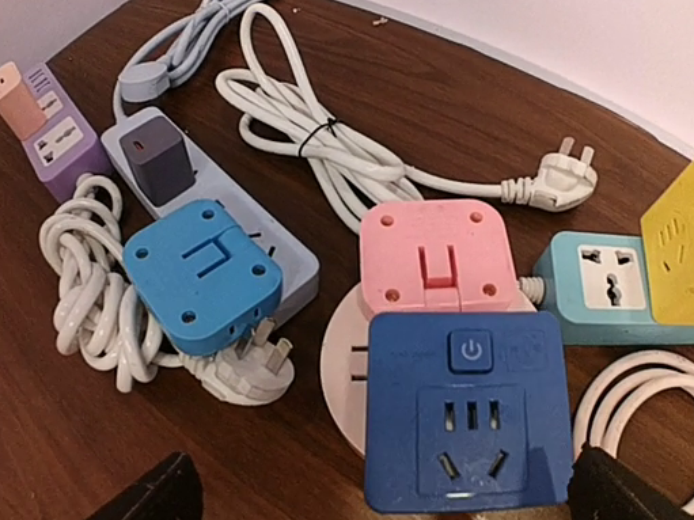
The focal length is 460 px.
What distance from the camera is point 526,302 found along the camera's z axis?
0.194 meters

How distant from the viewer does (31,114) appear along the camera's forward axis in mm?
262

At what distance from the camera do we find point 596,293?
192 millimetres

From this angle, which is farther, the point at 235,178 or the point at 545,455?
the point at 235,178

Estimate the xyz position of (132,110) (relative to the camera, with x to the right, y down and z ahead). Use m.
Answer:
(-0.156, -0.105, 0.296)

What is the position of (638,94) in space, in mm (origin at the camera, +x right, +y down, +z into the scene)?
(220, -124, 283)

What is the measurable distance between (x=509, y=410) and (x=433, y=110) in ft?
0.742

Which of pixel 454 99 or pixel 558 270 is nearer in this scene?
pixel 558 270

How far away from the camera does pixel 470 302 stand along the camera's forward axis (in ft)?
0.591

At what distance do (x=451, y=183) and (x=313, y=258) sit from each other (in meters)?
0.095

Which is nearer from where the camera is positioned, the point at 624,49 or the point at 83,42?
the point at 624,49

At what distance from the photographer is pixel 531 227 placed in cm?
24.7

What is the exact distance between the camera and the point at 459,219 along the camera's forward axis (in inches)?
7.83

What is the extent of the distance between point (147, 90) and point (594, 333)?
309 mm

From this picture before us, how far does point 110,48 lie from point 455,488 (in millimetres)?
443

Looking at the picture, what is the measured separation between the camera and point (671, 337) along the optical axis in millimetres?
197

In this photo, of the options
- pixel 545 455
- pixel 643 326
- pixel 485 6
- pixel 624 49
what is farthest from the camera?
pixel 485 6

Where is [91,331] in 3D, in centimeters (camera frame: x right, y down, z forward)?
(-12.3, 3.5, 19.7)

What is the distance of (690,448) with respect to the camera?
0.178 m

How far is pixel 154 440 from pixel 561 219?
253 millimetres

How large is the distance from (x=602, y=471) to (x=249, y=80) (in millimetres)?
294

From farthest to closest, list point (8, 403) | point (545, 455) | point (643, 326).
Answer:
point (8, 403) → point (643, 326) → point (545, 455)

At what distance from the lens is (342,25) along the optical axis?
0.348 meters
